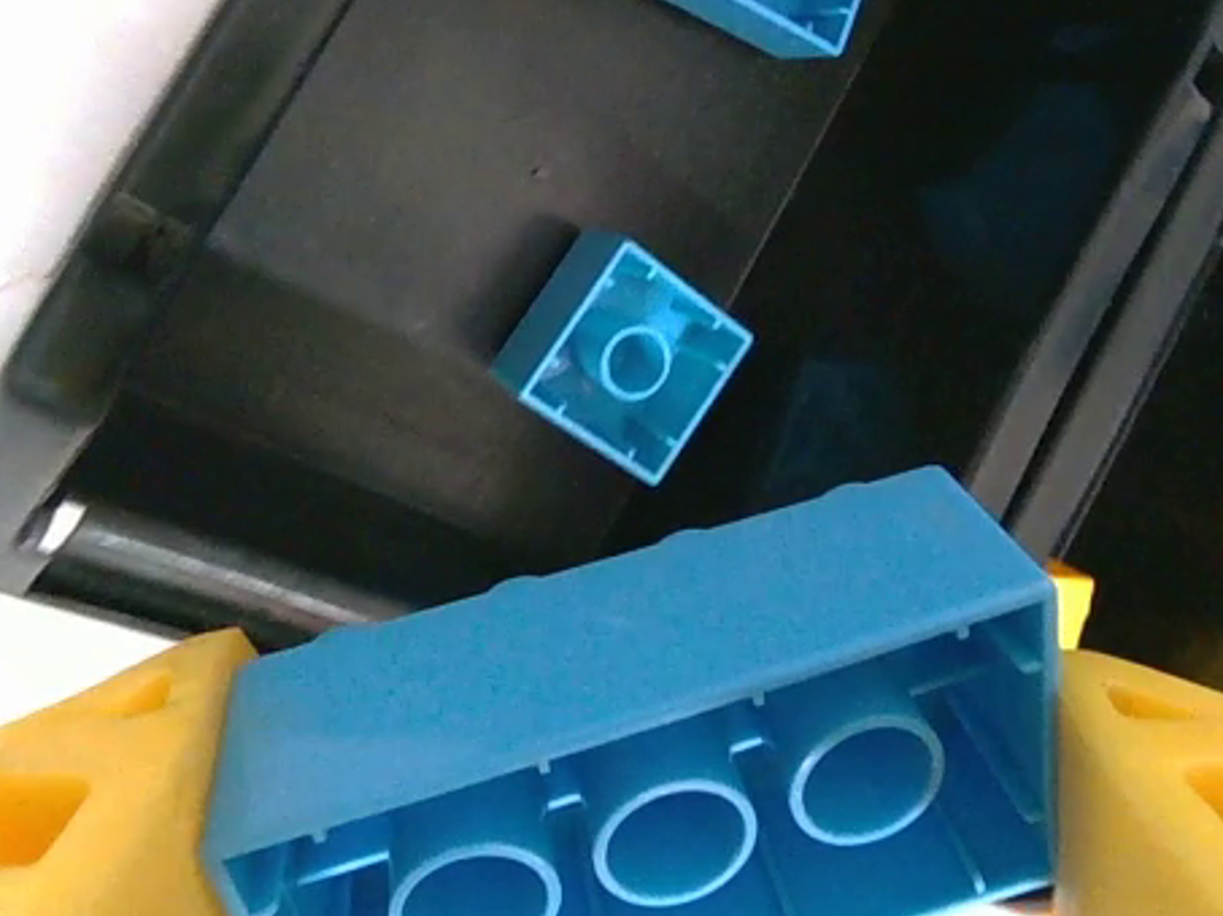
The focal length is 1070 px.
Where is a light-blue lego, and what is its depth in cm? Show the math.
Pixel: (759, 739)
Endpoints: (222, 890), (1054, 658)
Size in the image = √((1054 - 222)² + (890 - 658)²) = 864 px
Actual size ≈ 6.4 cm
Depth = focal length · actual size / size in the image = 1070 · 6.4 / 864 = 7.9 cm
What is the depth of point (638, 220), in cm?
20.2
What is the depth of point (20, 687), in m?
0.17
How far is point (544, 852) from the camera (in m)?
0.08
